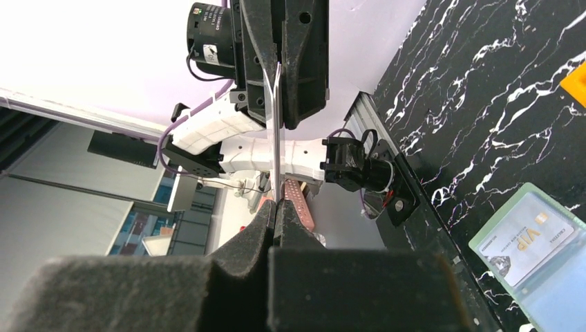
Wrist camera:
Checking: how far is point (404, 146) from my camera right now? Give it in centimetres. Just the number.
57.2
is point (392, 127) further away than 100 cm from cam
No
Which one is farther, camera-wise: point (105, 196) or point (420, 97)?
point (105, 196)
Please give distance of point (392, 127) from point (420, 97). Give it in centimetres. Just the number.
8.7
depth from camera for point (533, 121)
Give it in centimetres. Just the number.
34.9
